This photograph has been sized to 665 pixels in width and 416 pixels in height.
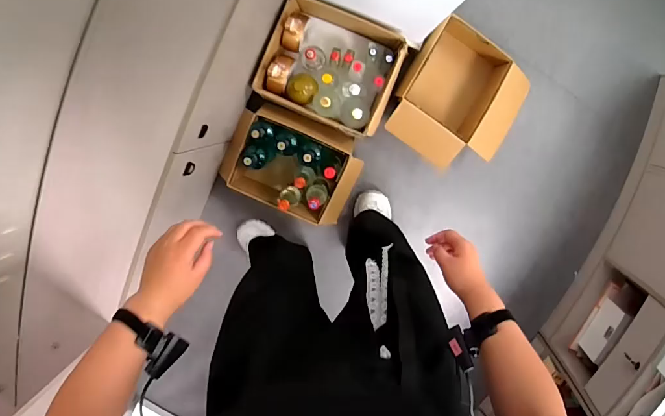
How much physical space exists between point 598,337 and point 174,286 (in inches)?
64.98

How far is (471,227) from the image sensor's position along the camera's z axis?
4.494ft

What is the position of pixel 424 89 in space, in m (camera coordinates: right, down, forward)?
(0.294, -0.360, 1.178)

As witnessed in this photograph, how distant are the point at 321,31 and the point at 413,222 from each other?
2.390ft

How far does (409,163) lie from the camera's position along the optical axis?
1.323 m

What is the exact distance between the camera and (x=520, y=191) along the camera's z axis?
138.3cm

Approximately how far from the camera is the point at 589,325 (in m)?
1.443

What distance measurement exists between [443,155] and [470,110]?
21.2 cm

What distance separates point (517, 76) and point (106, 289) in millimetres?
1364

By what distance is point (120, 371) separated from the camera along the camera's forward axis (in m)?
0.388

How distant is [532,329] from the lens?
1.614 meters

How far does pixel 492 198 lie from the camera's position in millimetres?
1357

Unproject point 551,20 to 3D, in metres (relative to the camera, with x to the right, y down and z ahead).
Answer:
(0.988, -0.777, 1.397)

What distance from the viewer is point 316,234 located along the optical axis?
1.458m

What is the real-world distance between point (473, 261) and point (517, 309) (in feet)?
3.809

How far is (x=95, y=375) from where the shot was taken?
367mm

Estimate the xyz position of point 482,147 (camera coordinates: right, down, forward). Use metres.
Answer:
(0.520, -0.202, 1.287)
